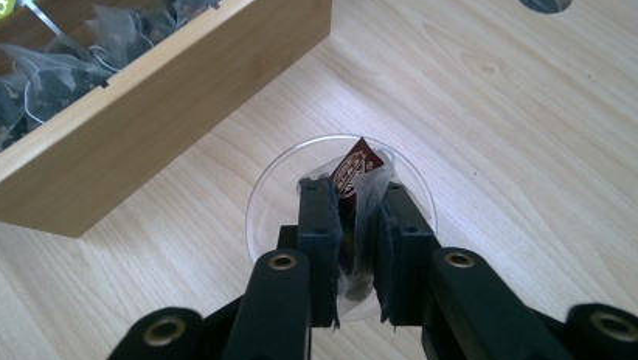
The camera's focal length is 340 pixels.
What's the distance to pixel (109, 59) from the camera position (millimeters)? 191 mm
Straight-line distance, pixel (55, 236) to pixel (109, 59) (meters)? 0.117 m
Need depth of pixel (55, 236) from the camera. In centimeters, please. 21.2 cm
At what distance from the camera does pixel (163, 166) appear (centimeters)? 22.6 cm
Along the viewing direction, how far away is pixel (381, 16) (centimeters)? 27.2 cm
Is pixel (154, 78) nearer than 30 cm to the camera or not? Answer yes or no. yes
